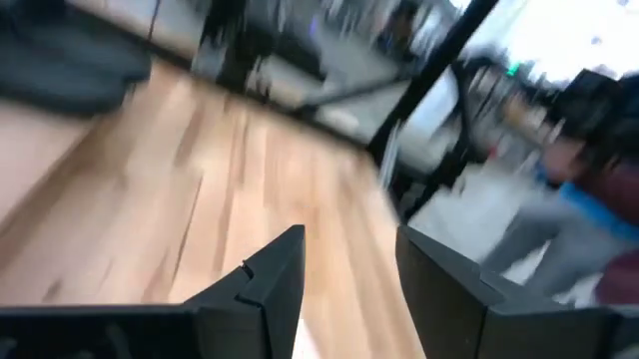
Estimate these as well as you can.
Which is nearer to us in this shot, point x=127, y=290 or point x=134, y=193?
point x=127, y=290
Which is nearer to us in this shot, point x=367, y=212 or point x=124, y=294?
point x=124, y=294
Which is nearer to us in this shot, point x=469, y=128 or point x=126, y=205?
point x=126, y=205
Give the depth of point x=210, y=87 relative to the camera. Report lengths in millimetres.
669 millimetres
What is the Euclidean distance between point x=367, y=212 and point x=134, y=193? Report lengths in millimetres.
405 millimetres
